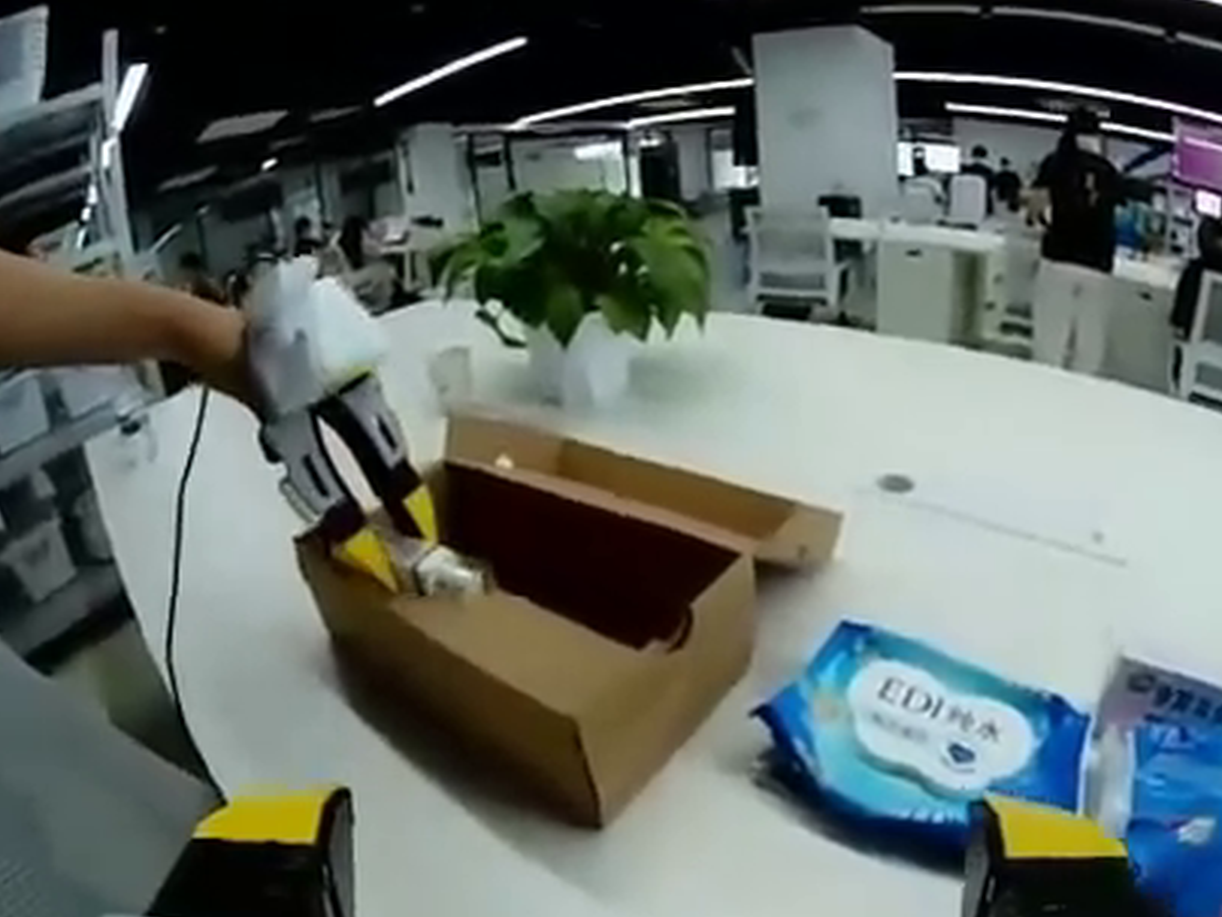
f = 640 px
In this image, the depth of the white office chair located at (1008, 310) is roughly 106.2 inches.
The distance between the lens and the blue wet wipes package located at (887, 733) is 12.0 inches.
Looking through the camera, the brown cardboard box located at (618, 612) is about 17.6 inches away.
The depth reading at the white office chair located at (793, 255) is 126.4 inches.
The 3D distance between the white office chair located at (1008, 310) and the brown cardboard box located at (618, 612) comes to 119.4 inches.
